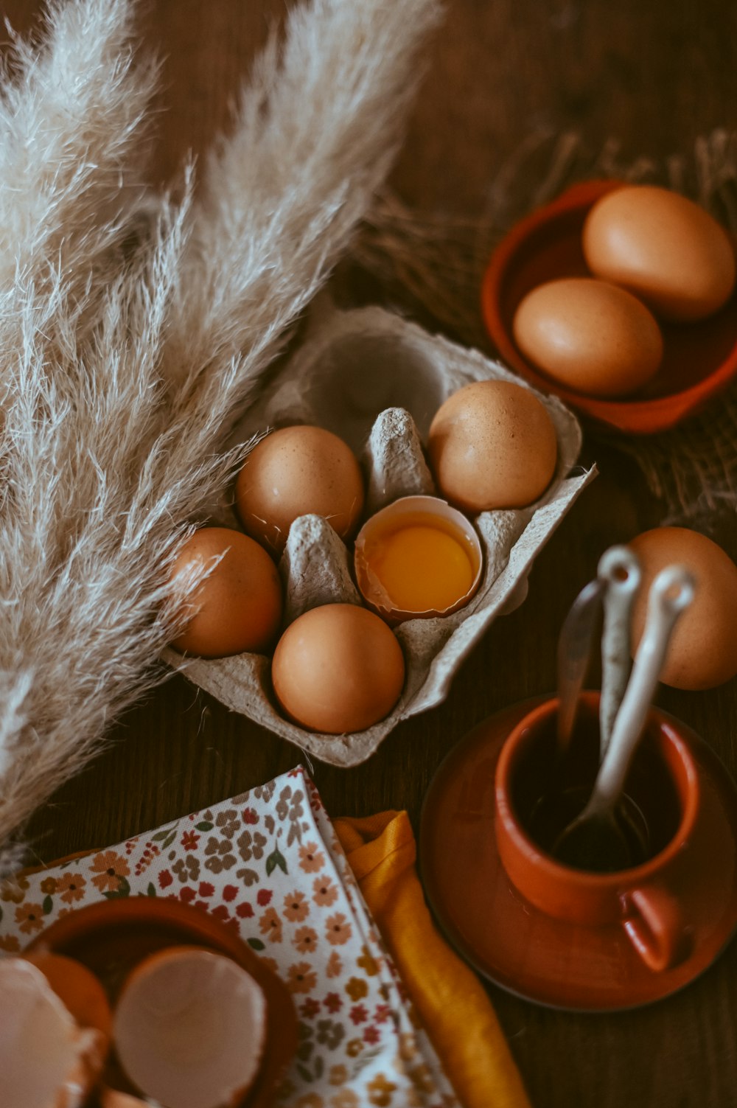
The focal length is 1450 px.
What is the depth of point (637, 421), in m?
0.53
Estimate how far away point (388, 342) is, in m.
0.54
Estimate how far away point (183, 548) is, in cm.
47.2
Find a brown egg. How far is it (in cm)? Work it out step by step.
Location: (589, 336)
Opposite edges: (518, 308), (659, 363)
Apparent span = √((659 − 518)² + (363 − 308)²) = 151 px
Physical span ≈ 5.5 cm
Distance = focal length × physical span ÷ apparent span = 1450 × 5.5 ÷ 151 = 52.8 cm
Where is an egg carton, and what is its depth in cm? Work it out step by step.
Location: (388, 438)
Opposite edges: (334, 764), (418, 329)
Apparent span = √((418 − 334)² + (764 − 329)²) = 443 px
Physical span ≈ 15.2 cm
Distance = focal length × physical span ÷ apparent span = 1450 × 15.2 ÷ 443 = 49.8 cm
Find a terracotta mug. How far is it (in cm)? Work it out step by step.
Location: (565, 795)
Opposite edges: (530, 713), (679, 960)
Apparent span = √((679 − 530)² + (960 − 713)²) = 288 px
Physical span ≈ 8.7 cm
Distance = focal length × physical span ÷ apparent span = 1450 × 8.7 ÷ 288 = 43.8 cm
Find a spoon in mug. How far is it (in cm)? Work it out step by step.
Location: (627, 731)
Opposite edges: (585, 869), (676, 565)
Apparent span = √((676 − 585)² + (869 − 565)²) = 317 px
Physical span ≈ 8.8 cm
Distance = focal length × physical span ÷ apparent span = 1450 × 8.8 ÷ 317 = 40.3 cm
